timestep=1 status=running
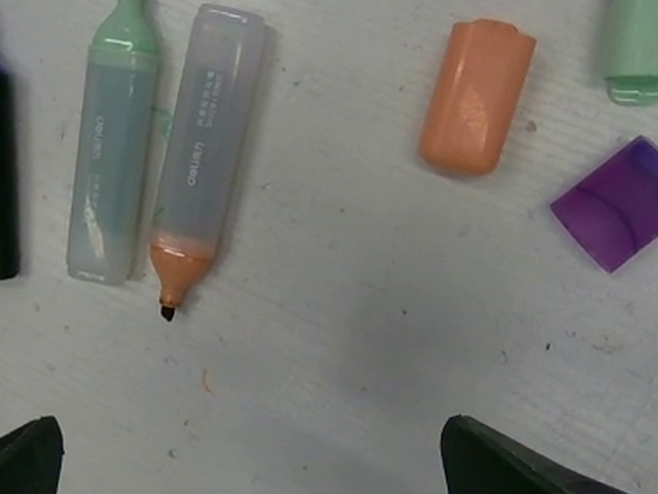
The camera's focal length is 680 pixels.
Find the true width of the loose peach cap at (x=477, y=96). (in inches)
0.9 inches

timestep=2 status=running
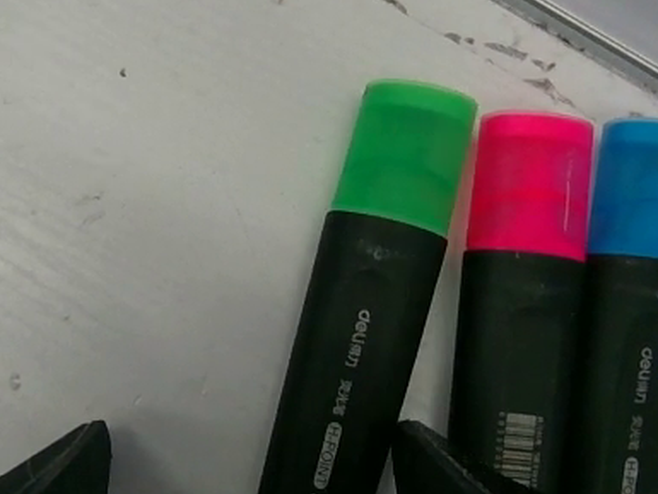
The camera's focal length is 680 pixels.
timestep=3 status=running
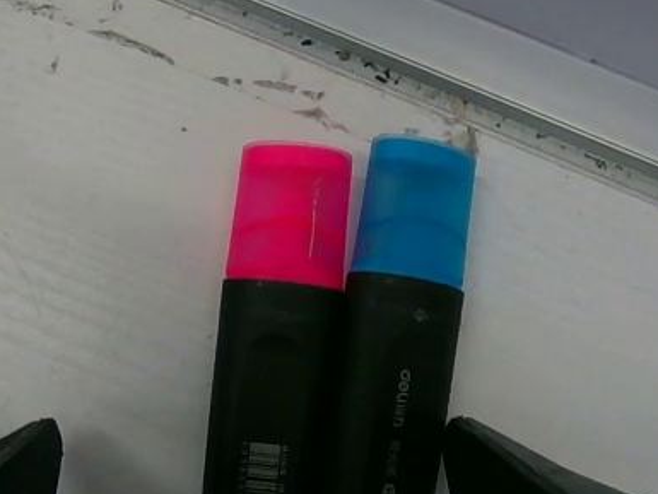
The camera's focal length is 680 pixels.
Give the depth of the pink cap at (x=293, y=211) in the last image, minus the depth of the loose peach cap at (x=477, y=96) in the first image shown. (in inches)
-1.5 inches

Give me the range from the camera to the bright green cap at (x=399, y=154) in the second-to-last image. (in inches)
5.8 inches

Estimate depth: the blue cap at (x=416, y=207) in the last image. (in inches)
5.9 inches

